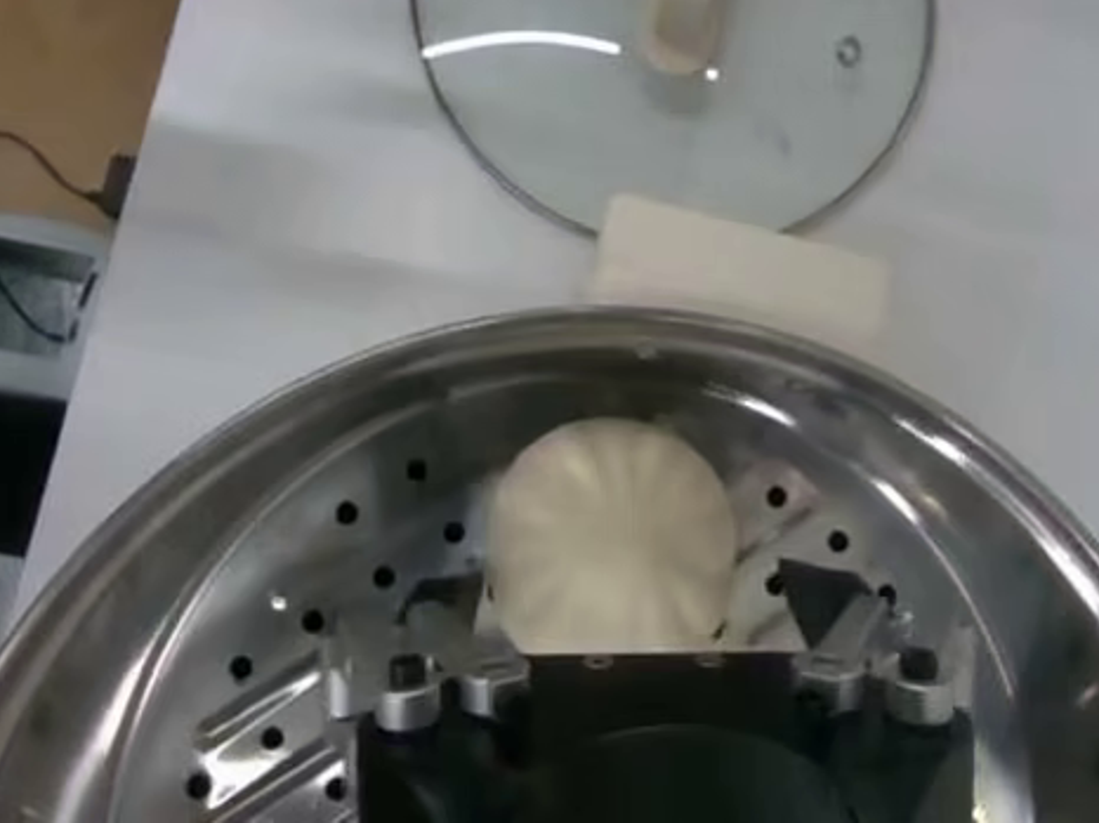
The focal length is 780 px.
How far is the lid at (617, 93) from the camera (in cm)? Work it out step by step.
Actual size ≈ 25.8 cm
Endpoints: (435, 93), (918, 93)
Size in the image = 918 − 435 = 483 px
Depth = focal length × actual size ÷ size in the image = 780 × 25.8 ÷ 483 = 41.7 cm
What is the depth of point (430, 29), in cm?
41.4
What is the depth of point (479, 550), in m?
0.251
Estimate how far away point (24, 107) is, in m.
1.123
